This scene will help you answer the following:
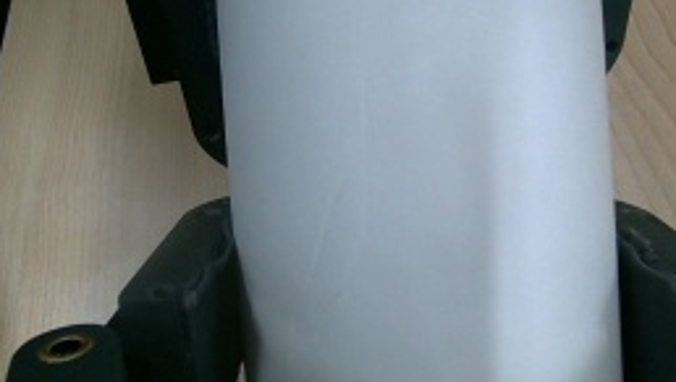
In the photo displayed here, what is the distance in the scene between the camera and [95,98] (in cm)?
21.6

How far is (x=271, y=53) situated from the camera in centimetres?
7.4

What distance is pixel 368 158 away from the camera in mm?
69

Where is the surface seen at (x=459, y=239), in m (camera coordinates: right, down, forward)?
(0.015, 0.006, 0.067)

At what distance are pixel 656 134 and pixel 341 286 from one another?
15.8 centimetres

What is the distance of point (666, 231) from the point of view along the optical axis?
3.19 inches

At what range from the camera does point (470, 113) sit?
0.07 m

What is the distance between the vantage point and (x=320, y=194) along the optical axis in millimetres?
71

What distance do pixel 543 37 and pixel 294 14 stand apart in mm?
31

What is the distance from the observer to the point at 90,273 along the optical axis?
0.18 meters

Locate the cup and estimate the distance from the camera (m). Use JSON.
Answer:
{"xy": [415, 90], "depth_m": 0.068}

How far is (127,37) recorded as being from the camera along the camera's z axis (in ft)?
0.75

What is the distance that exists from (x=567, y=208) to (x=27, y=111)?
208 mm

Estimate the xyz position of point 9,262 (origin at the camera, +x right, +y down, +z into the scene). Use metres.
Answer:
(-0.105, 0.023, 0.187)

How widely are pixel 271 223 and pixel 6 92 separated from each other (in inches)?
7.60
